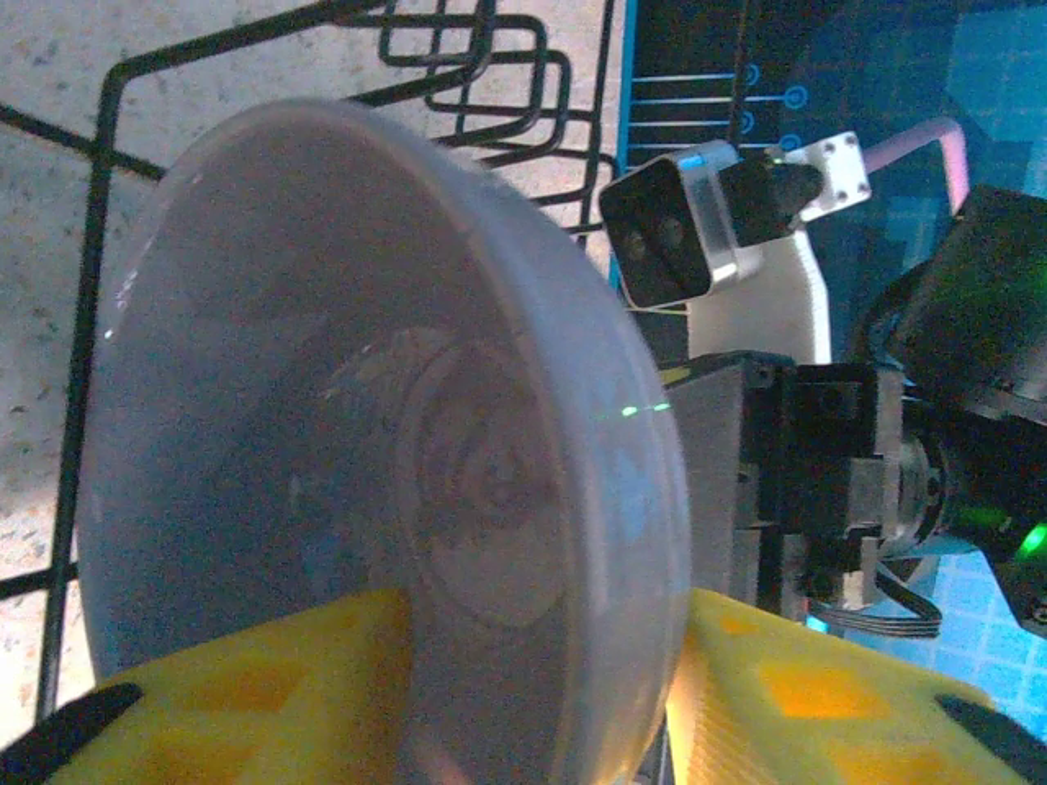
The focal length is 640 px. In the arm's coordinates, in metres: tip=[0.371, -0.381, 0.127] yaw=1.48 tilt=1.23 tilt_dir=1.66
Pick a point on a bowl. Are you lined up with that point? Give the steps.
Bowl: pixel (377, 458)
Spot straight below the gripper: (99, 518)
Offset right in the image ≈ 0.025 m
Offset up in the image ≈ 0.009 m
Image right, in the arm's axes = (cos(yaw), sin(yaw)) = (cos(1.48), sin(1.48)) = (0.091, 0.996)
Image up, in the arm's axes = (-sin(yaw), cos(yaw)) = (-0.996, 0.091)
Move = offset right * image right + offset up * image up = 0.025 * (0.091, 0.996) + 0.009 * (-0.996, 0.091) = (-0.007, 0.026) m
Goal = tip + move = (0.371, -0.381) + (-0.007, 0.026) = (0.364, -0.355) m
Distance to move = sqrt((-0.007)^2 + 0.026^2) = 0.027 m
Lined up (within 0.02 m)? 0.027 >= 0.02, so no
